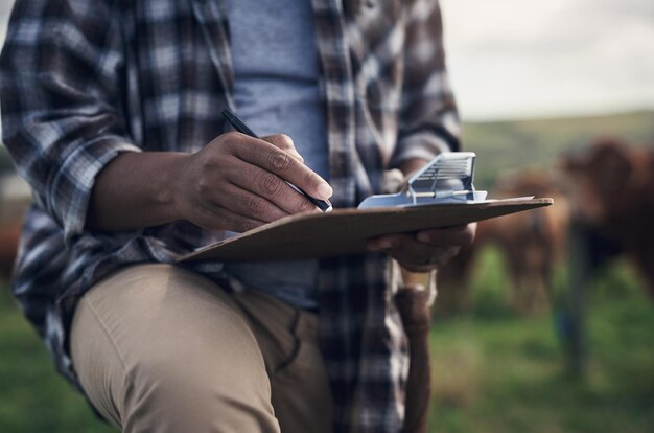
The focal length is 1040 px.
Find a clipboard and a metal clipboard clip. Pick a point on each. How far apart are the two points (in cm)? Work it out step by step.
Clipboard: at (349, 229), depth ~ 82.6 cm
Metal clipboard clip: at (435, 184), depth ~ 83.9 cm
Difference across the image ~ 7.8 cm
Depth difference = 83.9 - 82.6 = 1.3 cm
Straight-line distance = sqrt(difference across the image**2 + depth difference**2) = sqrt(7.8**2 + 1.3**2) = 7.9 cm
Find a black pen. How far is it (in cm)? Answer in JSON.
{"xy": [251, 133], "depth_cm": 85.2}
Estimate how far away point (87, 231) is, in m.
0.948
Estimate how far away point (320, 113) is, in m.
1.031
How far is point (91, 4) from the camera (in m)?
0.955
